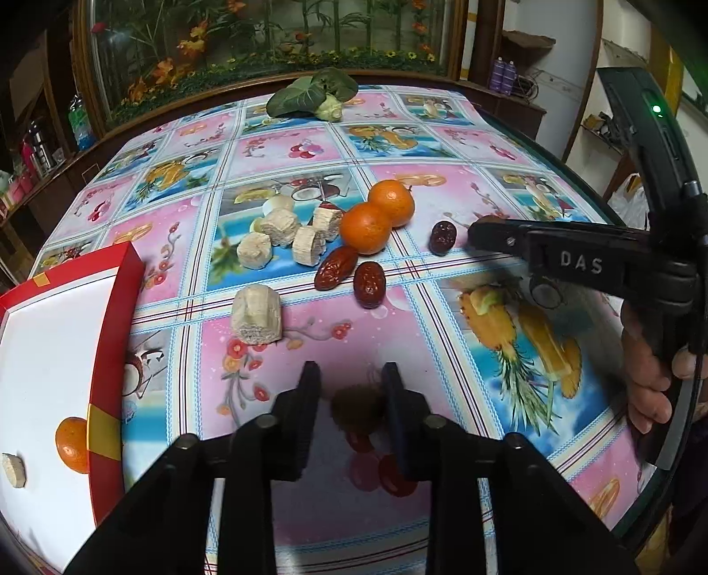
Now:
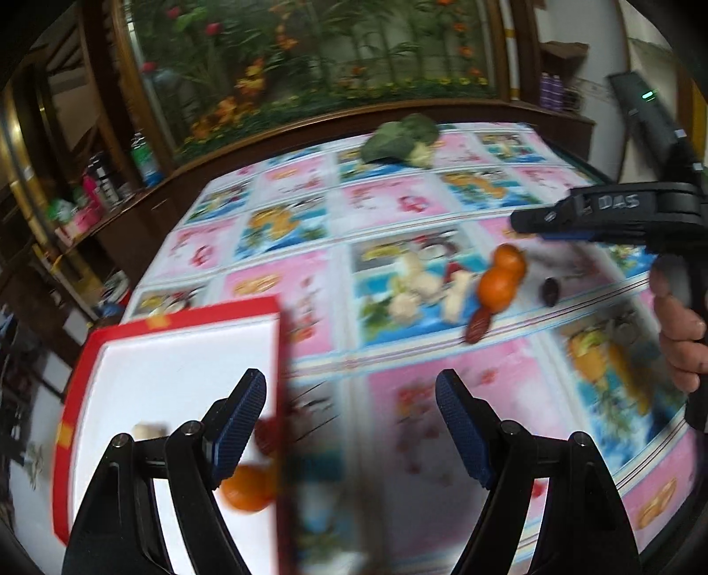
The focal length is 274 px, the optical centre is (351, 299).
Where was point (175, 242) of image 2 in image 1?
[80, 201]
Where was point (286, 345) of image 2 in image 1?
[140, 291]
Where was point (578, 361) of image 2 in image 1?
[473, 321]
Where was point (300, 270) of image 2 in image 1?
[172, 217]
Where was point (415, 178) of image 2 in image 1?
[317, 130]
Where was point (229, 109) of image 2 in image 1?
[167, 69]
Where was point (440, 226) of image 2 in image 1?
[325, 170]
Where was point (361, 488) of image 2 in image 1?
hidden
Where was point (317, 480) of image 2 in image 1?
[145, 439]
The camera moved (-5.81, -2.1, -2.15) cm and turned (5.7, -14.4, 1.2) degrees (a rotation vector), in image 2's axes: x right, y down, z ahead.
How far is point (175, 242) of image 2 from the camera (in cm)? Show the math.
Match in image 1: (80, 201)
Lens distortion: too large to triangulate
Depth ≈ 36.3 cm
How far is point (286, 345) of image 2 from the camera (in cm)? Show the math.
Match in image 1: (140, 291)
Lens distortion: too large to triangulate
Depth ≈ 20.0 cm
